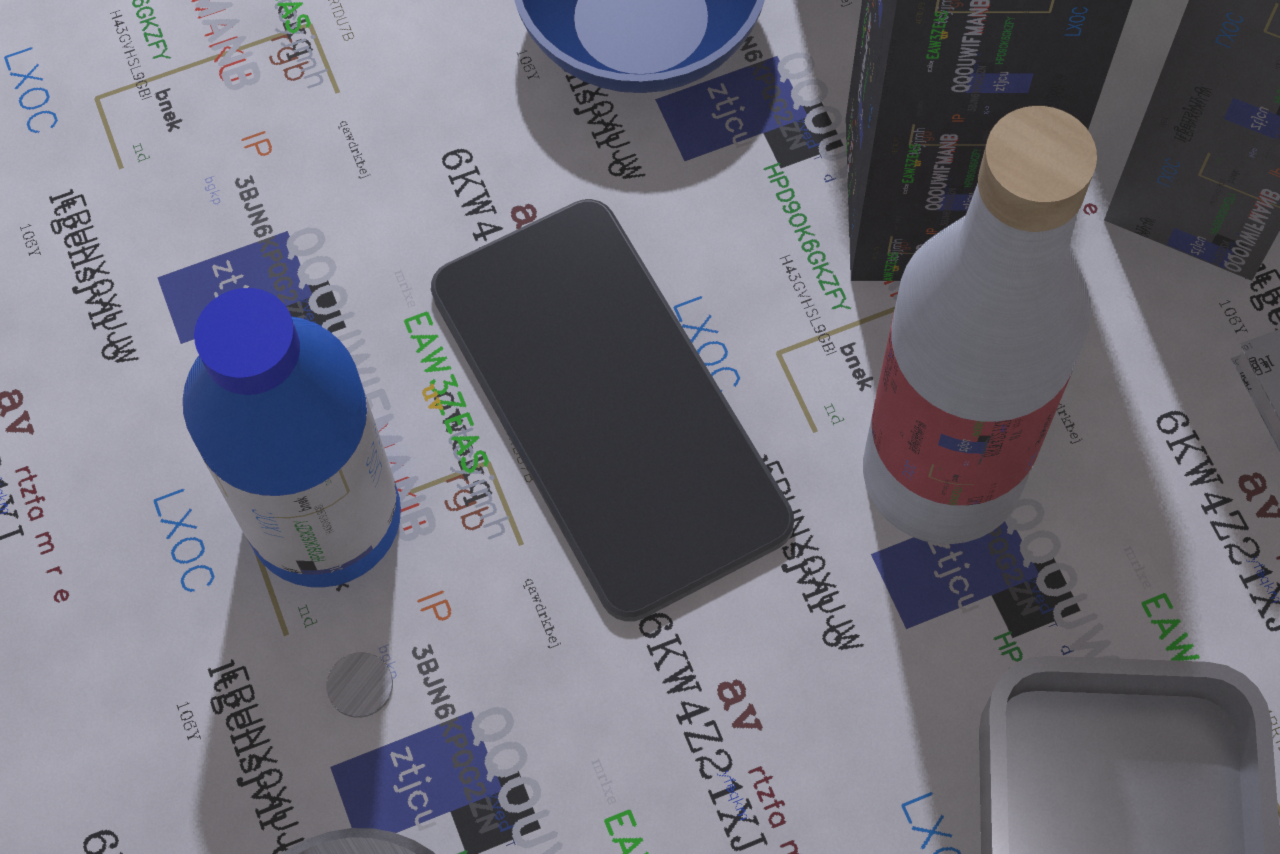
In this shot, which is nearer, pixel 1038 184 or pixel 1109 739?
pixel 1038 184

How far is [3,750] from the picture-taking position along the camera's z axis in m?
0.755

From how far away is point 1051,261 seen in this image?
60.8cm

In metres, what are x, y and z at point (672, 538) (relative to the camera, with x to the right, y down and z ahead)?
(0.012, 0.041, 0.773)

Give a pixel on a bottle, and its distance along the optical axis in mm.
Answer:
(984, 338), 636 mm

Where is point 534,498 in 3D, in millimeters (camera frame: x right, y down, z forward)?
(-39, 26, 789)

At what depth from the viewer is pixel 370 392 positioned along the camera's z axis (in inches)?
31.75

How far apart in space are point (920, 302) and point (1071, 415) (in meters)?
0.170

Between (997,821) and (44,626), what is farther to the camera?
(44,626)

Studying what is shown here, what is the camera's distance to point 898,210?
0.768 metres

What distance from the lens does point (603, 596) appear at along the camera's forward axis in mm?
765

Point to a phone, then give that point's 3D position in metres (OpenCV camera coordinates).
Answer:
[611,410], at (-0.011, -0.006, 0.793)

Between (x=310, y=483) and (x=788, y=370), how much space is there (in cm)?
20.6

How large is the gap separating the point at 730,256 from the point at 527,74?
0.116 m

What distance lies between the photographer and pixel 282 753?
0.753 meters

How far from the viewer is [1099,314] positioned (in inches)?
32.05

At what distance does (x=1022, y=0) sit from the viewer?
64.5 cm

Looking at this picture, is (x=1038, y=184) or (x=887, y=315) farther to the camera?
(x=887, y=315)

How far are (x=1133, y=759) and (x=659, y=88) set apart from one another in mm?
308
